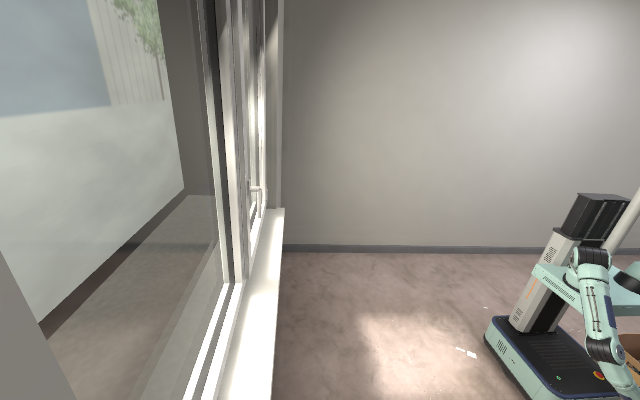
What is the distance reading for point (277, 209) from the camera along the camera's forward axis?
1777 mm

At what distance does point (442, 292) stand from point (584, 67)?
95.28 inches

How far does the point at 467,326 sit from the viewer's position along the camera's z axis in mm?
2065

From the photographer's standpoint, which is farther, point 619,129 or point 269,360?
point 619,129

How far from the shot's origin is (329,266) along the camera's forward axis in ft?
8.621

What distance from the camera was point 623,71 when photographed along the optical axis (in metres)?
2.342

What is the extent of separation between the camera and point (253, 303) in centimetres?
100.3

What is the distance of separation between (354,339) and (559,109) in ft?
9.349

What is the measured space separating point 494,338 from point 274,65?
231.3 cm

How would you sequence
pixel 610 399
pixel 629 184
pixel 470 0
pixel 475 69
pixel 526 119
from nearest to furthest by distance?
pixel 610 399 < pixel 470 0 < pixel 475 69 < pixel 526 119 < pixel 629 184

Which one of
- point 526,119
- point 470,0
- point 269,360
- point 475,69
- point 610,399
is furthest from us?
point 526,119

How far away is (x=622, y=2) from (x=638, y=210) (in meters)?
2.134

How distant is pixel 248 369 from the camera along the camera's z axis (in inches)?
30.36

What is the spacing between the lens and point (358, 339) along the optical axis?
6.166ft

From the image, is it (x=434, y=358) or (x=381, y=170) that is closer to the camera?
(x=434, y=358)

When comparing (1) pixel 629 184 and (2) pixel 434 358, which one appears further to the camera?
(1) pixel 629 184

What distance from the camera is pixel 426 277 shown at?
258.7 cm

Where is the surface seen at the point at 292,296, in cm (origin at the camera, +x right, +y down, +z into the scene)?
(-24.0, 84.4, 221.4)

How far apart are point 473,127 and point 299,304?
2.297 meters

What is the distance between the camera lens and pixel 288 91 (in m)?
2.148

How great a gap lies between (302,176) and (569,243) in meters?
1.950

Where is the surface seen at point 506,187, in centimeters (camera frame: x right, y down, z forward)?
(201.4, -13.5, 273.4)

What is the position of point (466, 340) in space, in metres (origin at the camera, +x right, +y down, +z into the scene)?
(1.124, 1.078, 1.943)
